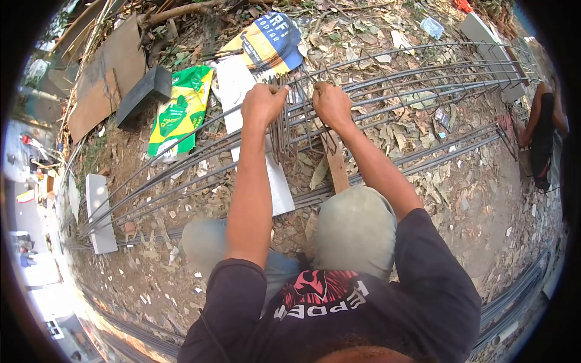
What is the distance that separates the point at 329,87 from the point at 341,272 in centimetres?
38.4

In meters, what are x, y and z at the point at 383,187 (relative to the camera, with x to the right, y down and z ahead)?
(0.179, 0.016, 0.324)

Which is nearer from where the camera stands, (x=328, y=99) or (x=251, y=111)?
(x=251, y=111)

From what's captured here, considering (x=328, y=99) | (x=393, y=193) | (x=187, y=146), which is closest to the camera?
(x=393, y=193)

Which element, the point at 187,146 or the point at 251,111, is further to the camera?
the point at 187,146

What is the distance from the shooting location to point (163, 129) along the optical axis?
75.2 centimetres

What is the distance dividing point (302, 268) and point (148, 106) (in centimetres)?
116.2

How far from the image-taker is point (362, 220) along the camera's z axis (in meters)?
0.246

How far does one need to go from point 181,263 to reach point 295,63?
3.502 ft

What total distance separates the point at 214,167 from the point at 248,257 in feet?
1.757

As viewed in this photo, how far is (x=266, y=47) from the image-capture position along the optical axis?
0.703 metres

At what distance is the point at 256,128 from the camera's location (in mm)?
318

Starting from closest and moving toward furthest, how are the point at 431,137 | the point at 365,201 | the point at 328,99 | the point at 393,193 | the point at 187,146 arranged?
the point at 365,201 < the point at 393,193 < the point at 328,99 < the point at 431,137 < the point at 187,146

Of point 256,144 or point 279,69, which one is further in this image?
point 279,69

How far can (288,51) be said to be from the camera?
0.674 m

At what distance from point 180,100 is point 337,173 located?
0.842 m

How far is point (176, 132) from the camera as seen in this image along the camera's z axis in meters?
0.697

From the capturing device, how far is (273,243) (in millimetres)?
682

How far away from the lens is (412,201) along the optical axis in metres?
0.295

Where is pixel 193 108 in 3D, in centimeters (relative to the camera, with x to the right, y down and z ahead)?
(-45.8, -33.4, 75.4)

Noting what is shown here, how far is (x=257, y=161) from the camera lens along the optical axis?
330mm

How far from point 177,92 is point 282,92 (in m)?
0.736

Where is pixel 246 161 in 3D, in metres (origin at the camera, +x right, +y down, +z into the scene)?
(-0.077, -0.031, 0.322)
